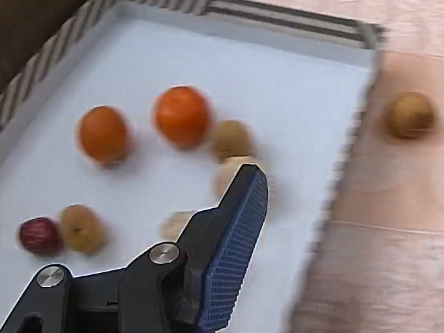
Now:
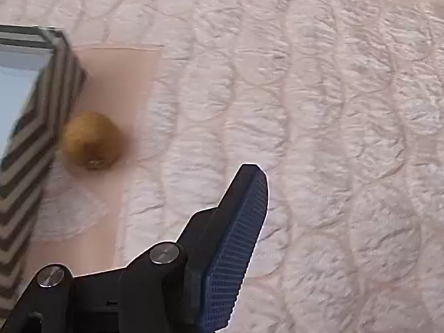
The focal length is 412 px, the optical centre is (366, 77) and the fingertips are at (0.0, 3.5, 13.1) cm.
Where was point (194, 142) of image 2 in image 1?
out of view
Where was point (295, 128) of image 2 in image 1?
out of view
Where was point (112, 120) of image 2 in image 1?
[430, 101]
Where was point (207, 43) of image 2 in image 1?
out of view
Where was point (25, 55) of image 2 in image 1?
[323, 43]
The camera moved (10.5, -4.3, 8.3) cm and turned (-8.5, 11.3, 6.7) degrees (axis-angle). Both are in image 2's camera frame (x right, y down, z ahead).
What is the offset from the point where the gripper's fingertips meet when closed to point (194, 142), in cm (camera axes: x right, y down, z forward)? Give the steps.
Match in image 1: out of view, so can't triangulate
Depth by eye: about 17.7 cm
Right of the camera: about -7.9 cm
Down from the camera: about 3.0 cm
From the fingertips = (right, down, depth) - fingertips = (-7.9, 3.0, 17.7) - (0.0, 3.5, 13.1) = (-7.9, -0.5, 4.6) cm
Would closing now pinch that exact spot? no
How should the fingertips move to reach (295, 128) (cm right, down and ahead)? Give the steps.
Match in image 1: out of view, so can't triangulate
Depth by eye: about 19.1 cm
Right of the camera = (x - centre x) * depth / focal length = (295 - 366) * 19.1 / 412 = -3.3 cm
Down from the camera = (y - centre y) * depth / focal length = (128 - 77) * 19.1 / 412 = 2.4 cm
From the fingertips = (right, down, depth) - fingertips = (-3.3, 2.4, 19.1) - (0.0, 3.5, 13.1) = (-3.3, -1.1, 6.0) cm
Would closing now pinch that exact spot? no
